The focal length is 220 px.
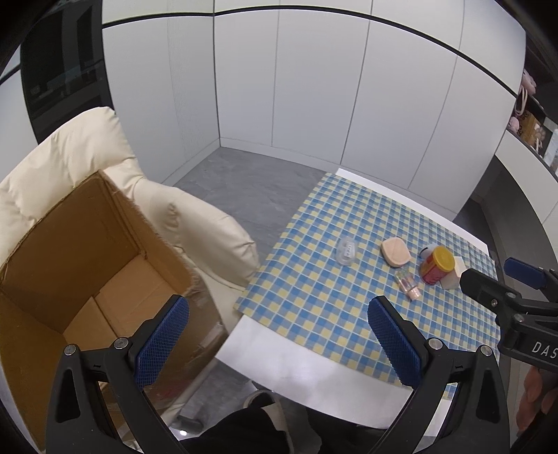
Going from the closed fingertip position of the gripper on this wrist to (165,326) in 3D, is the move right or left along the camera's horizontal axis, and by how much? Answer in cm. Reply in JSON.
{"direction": "left", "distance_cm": 4.9}

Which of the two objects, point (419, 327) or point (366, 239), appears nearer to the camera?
point (419, 327)

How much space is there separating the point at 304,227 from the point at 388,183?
3.497ft

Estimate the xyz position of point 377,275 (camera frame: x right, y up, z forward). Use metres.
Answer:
(0.181, -0.072, 0.354)

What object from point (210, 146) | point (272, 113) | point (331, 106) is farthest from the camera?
point (210, 146)

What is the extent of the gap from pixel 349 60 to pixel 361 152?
1.805 feet

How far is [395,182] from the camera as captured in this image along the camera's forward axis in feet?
3.824

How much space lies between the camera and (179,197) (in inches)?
13.59

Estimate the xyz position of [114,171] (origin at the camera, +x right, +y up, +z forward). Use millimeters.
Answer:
(-373, 147, 367)

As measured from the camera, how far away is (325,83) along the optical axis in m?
0.910

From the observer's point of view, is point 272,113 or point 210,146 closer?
point 272,113

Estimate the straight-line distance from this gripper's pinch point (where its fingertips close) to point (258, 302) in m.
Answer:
0.196

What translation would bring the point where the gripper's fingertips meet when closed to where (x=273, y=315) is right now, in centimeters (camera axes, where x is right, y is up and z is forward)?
(-0.6, -8.2, 17.2)

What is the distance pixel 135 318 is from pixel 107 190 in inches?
8.97

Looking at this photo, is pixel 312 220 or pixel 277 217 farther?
pixel 277 217

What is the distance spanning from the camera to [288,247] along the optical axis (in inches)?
14.97

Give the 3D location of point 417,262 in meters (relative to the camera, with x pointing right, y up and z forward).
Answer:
(0.291, -0.055, 0.374)

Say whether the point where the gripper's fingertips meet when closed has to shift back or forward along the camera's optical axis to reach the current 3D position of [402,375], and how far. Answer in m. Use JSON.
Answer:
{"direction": "back", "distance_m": 0.068}

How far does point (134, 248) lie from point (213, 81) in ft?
4.163

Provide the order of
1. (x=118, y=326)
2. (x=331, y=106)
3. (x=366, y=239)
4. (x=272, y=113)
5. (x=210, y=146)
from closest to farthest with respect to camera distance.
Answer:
(x=118, y=326) < (x=366, y=239) < (x=331, y=106) < (x=272, y=113) < (x=210, y=146)

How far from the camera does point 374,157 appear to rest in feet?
3.674

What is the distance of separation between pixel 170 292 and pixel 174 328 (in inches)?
12.07

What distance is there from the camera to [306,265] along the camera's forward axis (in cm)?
36.2

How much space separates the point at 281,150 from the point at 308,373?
52.40 inches

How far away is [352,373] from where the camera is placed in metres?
0.248

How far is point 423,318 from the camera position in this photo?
29.8cm

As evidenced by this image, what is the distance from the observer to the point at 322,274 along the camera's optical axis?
1.153ft
